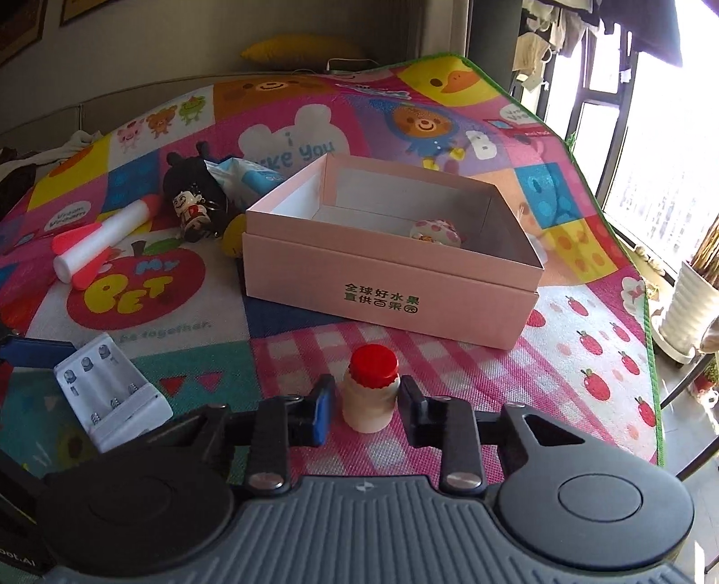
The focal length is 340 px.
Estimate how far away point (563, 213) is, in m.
0.425
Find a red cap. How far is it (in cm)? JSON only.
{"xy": [374, 365], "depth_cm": 12.7}
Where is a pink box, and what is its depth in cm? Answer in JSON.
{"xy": [387, 288], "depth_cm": 21.1}
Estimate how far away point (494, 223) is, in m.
0.319
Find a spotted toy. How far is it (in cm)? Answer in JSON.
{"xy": [435, 232], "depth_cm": 28.9}
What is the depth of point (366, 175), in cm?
35.8
